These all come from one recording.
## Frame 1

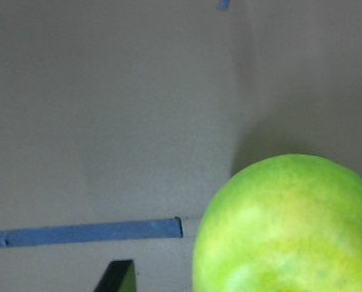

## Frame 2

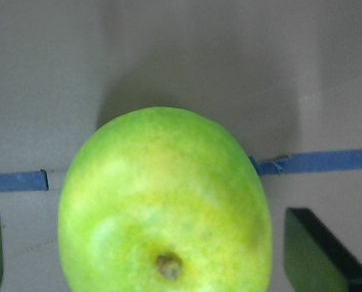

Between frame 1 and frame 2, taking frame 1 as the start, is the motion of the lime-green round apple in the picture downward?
no
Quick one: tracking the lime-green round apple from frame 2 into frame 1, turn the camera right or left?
right
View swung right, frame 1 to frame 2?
yes
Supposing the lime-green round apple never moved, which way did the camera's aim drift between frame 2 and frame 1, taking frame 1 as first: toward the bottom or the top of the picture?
the bottom
